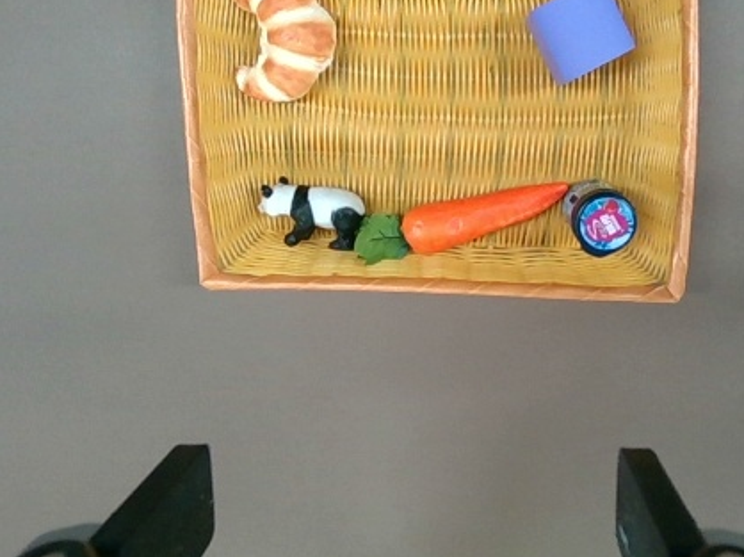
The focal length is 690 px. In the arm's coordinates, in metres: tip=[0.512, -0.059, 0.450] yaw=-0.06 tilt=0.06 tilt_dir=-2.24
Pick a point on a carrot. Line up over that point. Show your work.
Carrot: at (435, 228)
Going straight down, the gripper lands at: (462, 235)
Error right in the picture ≈ -0.022 m
Error up in the picture ≈ 0.007 m
Picture right, in the arm's axes = (cos(yaw), sin(yaw)) = (cos(-0.06), sin(-0.06)) = (0.998, -0.060)
Picture up, in the arm's axes = (-sin(yaw), cos(yaw)) = (0.060, 0.998)
Move = error right × picture right + error up × picture up = -0.022 × (0.998, -0.060) + 0.007 × (0.060, 0.998) = (-0.022, 0.008) m
Goal = tip + move = (0.512, -0.059) + (-0.022, 0.008) = (0.490, -0.051) m
Distance to move = √((-0.022)² + 0.008²) = 0.023 m
Lined up to begin with (within 0.02 m)? 0.023 ≥ 0.02, so no
